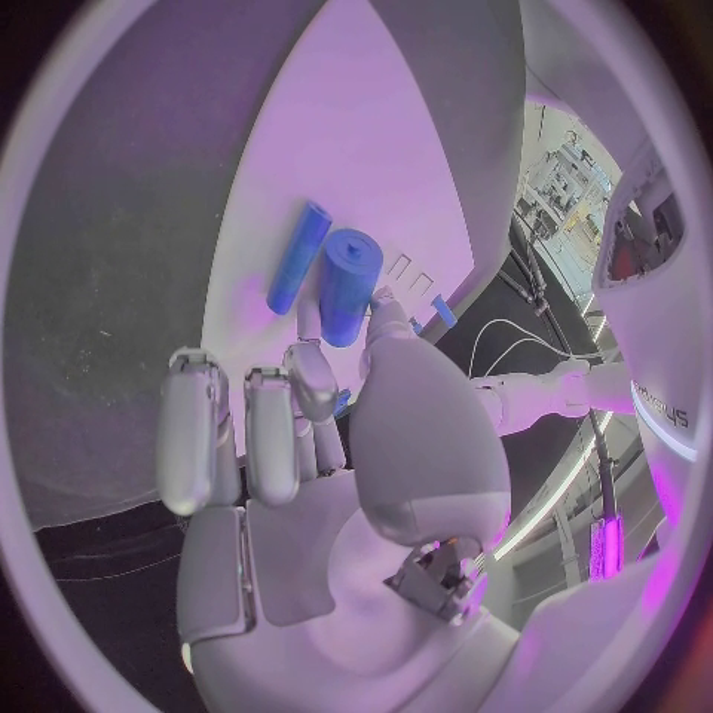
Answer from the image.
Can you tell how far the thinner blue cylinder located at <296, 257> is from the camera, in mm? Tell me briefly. 87 mm, roughly.
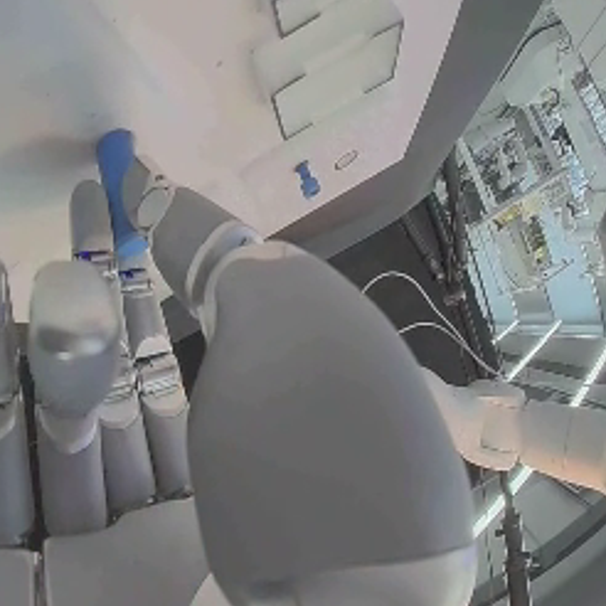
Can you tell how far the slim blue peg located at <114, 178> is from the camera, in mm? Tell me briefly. 111 mm, roughly.
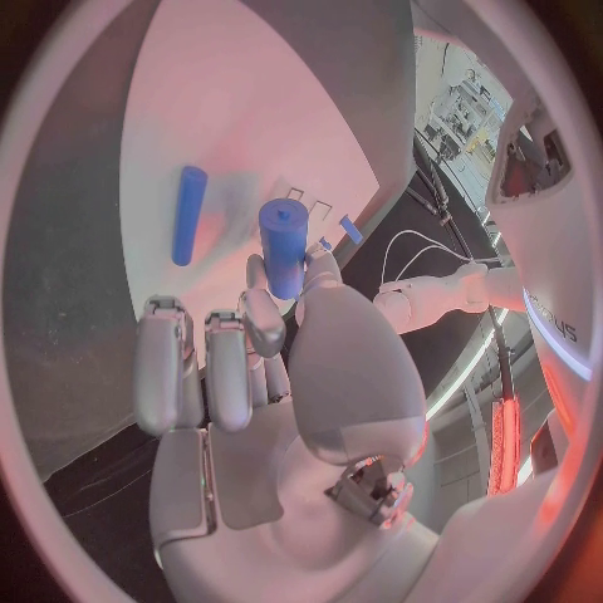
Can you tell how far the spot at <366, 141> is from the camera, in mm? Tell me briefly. 161 mm, roughly.
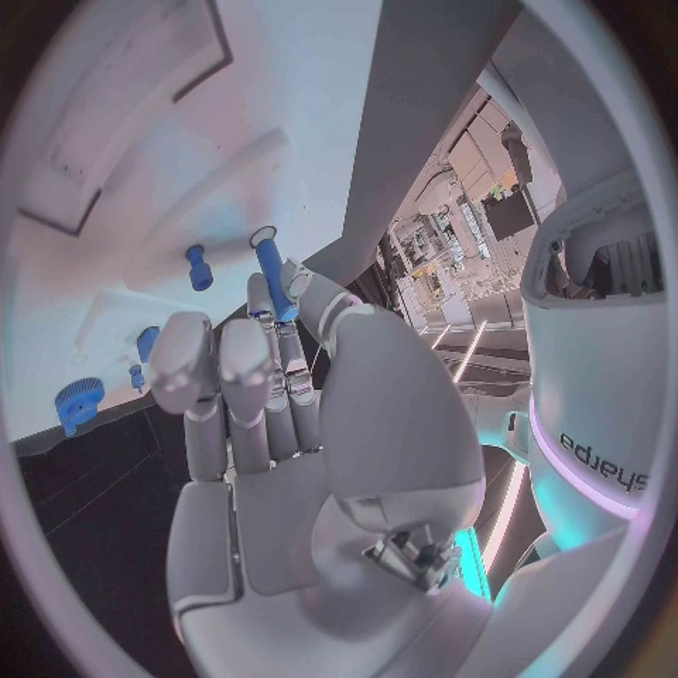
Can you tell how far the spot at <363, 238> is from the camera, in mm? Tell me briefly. 304 mm, roughly.
